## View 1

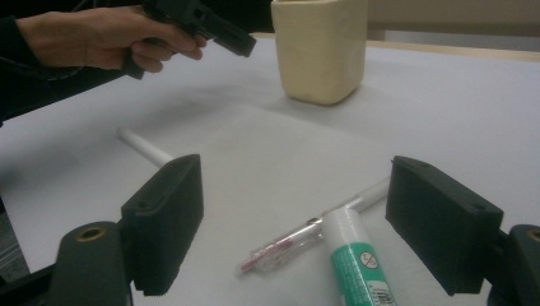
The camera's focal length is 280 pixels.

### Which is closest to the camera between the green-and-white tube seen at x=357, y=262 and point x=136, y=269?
point x=136, y=269

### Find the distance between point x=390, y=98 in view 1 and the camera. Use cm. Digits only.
31.6

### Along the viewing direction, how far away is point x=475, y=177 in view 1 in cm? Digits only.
20.6

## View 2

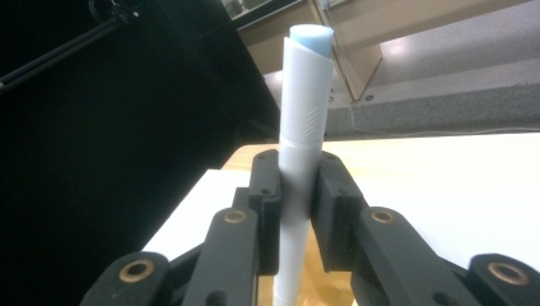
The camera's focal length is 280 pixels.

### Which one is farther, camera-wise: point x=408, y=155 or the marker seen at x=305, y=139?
point x=408, y=155

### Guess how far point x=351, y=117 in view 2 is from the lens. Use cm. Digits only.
177.7

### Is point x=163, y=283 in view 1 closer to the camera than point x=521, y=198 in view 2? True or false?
true

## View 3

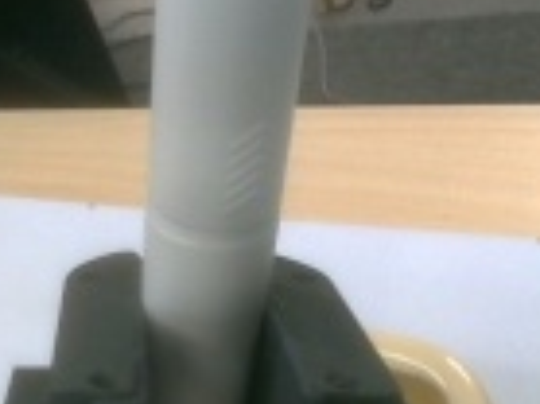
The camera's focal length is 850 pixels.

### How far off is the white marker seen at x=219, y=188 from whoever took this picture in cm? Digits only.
8.1

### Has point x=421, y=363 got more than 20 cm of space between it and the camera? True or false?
false

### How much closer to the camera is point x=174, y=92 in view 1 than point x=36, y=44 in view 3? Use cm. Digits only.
99.6

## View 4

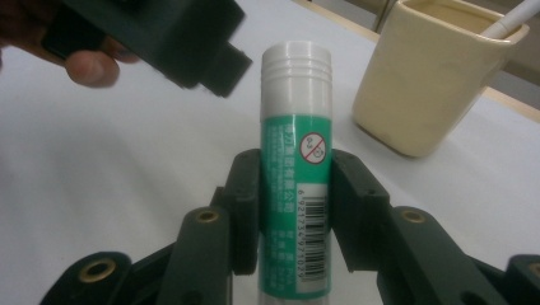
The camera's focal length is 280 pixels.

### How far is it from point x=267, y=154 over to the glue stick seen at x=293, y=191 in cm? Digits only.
1.3

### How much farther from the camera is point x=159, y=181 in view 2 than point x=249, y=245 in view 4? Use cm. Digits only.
120.7

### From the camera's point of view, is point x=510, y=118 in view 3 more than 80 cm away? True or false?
false

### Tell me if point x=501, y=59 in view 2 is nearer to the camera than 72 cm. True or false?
false

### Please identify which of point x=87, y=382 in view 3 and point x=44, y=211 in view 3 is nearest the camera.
point x=87, y=382 in view 3

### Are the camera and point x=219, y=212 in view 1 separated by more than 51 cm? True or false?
false

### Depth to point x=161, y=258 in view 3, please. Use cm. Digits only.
8.6

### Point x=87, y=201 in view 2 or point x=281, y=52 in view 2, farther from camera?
point x=281, y=52 in view 2

